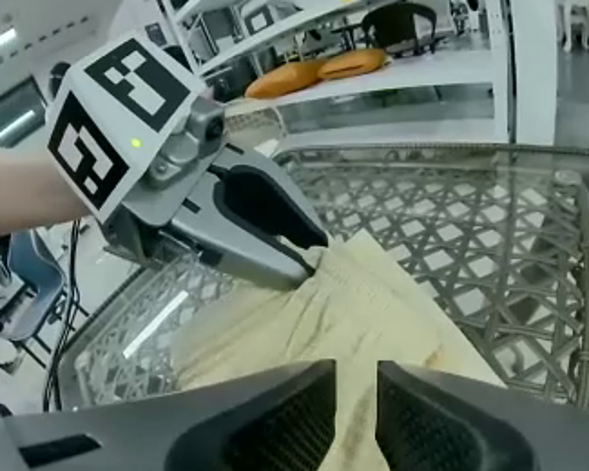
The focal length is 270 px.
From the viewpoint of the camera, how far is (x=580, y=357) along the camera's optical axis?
112mm

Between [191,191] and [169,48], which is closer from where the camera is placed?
[191,191]

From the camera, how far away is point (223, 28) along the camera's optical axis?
4994mm

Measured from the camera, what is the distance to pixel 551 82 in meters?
0.862

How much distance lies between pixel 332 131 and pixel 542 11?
154.1cm

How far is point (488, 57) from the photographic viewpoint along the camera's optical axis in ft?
3.056

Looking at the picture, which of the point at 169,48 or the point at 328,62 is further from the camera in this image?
the point at 169,48

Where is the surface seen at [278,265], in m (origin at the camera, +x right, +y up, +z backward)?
(-0.010, -0.019, -0.173)

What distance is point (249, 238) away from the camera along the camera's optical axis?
0.566 ft

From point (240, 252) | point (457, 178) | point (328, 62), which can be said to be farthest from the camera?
point (328, 62)

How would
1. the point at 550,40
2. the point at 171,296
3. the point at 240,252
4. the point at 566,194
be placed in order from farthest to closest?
the point at 550,40 → the point at 171,296 → the point at 566,194 → the point at 240,252

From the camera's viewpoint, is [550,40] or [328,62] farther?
[328,62]

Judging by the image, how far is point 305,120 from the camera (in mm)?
2418

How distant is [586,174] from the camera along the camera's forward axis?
0.642ft

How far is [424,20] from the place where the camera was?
4.552 ft

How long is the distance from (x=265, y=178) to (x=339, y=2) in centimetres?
126.2

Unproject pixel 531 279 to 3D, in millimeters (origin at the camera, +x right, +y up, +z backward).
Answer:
(194, -40, -172)

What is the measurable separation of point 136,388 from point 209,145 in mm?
260

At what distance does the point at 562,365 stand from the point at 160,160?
28.8 cm

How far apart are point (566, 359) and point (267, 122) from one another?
2.614 metres

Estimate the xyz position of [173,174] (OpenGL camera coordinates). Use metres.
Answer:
(-0.071, 0.034, -0.156)

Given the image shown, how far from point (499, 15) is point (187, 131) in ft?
3.724

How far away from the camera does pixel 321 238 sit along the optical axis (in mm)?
202
